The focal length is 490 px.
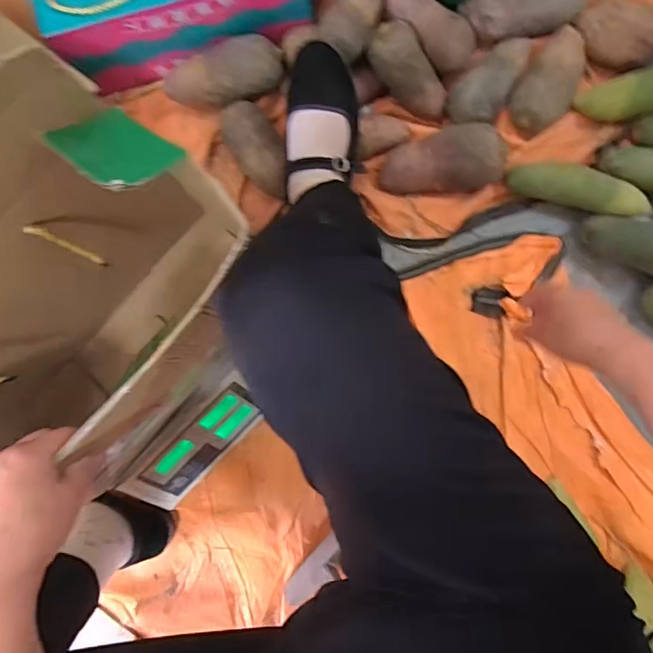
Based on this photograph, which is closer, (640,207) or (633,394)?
(633,394)

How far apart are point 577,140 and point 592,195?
10.2 cm

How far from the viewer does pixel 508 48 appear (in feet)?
2.222

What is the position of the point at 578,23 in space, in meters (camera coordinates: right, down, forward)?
(0.350, -0.422, 0.676)

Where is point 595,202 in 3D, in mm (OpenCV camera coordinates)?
(361, -167, 654)

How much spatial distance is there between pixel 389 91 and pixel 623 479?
0.623 m

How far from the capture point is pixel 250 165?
66.9 centimetres

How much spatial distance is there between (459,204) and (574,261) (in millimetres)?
185

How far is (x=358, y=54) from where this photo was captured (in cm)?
62.4

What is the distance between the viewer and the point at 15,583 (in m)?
0.298

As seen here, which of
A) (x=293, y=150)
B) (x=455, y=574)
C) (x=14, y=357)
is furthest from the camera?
(x=293, y=150)

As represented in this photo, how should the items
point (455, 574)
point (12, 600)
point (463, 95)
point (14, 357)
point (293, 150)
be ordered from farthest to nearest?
point (463, 95), point (293, 150), point (14, 357), point (455, 574), point (12, 600)

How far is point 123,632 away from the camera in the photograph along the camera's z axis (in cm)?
66.9

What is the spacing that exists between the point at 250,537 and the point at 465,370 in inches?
15.13

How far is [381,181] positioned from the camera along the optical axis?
2.227 feet

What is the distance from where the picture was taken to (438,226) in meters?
0.693

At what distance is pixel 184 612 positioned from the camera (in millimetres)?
685

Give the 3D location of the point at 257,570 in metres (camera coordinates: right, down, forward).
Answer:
(-0.098, 0.345, 0.688)

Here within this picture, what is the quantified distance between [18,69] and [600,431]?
0.736 meters

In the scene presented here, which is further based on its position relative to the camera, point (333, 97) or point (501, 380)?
point (501, 380)

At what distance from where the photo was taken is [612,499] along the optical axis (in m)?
0.666

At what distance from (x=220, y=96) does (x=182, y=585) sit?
69.7 centimetres

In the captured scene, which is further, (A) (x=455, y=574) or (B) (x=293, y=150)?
(B) (x=293, y=150)
